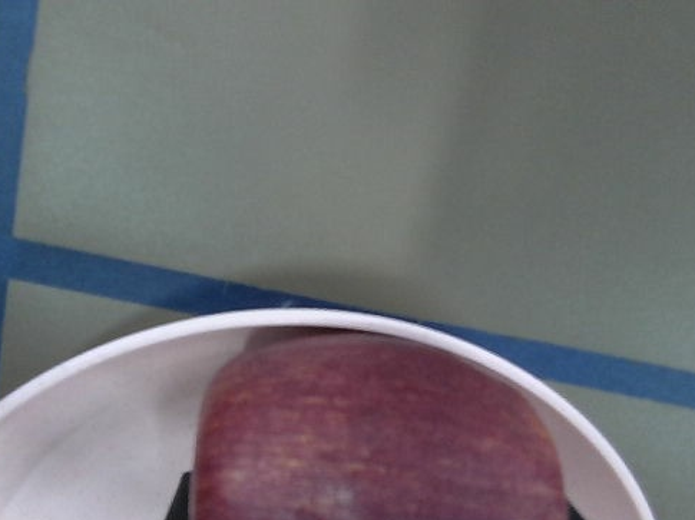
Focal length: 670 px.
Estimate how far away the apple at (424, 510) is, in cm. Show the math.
Actual span ≈ 6.6 cm
Edges: (189, 510), (569, 510)
Span in the image = 569 − 189 = 380 px
Distance from the camera = focal length × actual span ÷ span in the image = 670 × 6.6 ÷ 380 = 11.6 cm
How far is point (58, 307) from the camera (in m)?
0.16
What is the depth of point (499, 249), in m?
0.16
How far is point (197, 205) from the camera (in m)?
0.15
